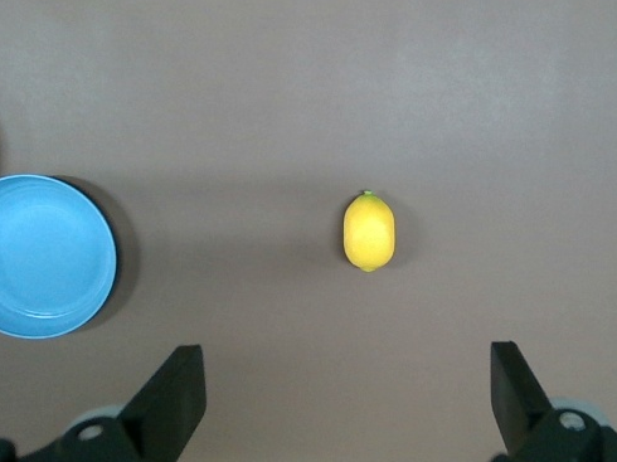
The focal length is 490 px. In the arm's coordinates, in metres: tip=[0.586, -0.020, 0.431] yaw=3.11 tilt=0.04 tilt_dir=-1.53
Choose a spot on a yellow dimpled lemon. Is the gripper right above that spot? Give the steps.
Yellow dimpled lemon: at (368, 217)
Going straight down, the gripper lands at: (369, 198)
Gap right in the image ≈ -0.001 m
Gap up in the image ≈ -0.019 m
Image right, in the arm's axes = (cos(yaw), sin(yaw)) = (cos(3.11), sin(3.11)) = (-1.000, 0.032)
Image up, in the arm's axes = (-sin(yaw), cos(yaw)) = (-0.032, -1.000)
Move = gap right × image right + gap up × image up = -0.001 × (-1.000, 0.032) + (-0.019) × (-0.032, -1.000) = (0.002, 0.019) m
Goal = tip + move = (0.586, -0.020) + (0.002, 0.019) = (0.588, -0.001) m
Length of the move = √(0.002² + 0.019²) = 0.019 m
Lined up (within 0.02 m)? 0.019 < 0.02, so yes
